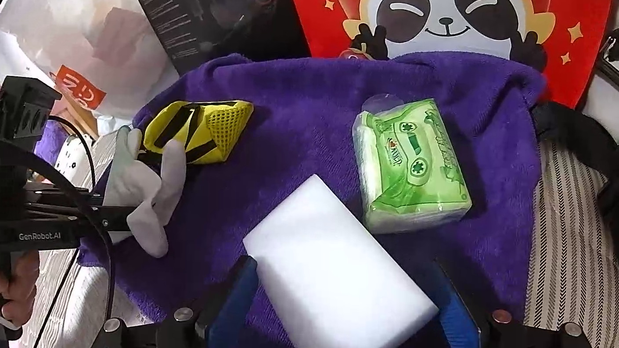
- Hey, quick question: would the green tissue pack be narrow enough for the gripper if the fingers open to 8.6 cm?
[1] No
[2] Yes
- [2]
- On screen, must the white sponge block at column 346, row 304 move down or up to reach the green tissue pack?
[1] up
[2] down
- [1]
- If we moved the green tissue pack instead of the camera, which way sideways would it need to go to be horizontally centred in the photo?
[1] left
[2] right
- [1]
